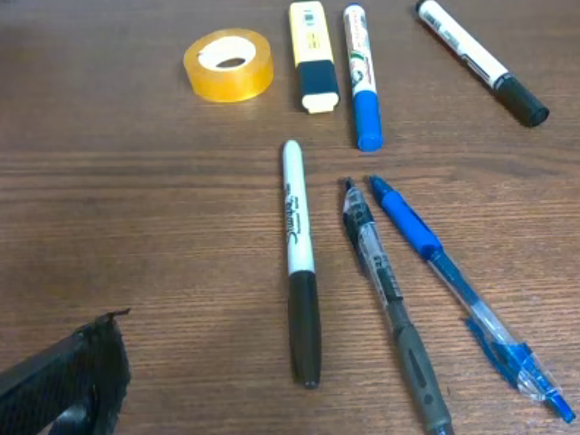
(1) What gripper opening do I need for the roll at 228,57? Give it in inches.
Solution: Approx. 2.2 in
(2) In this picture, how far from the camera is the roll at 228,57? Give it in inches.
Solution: Approx. 12.1 in
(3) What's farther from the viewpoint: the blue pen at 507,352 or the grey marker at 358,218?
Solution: The grey marker
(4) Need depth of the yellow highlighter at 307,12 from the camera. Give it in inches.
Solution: Approx. 13.5 in
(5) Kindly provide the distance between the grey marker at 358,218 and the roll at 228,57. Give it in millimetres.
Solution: Approx. 146 mm
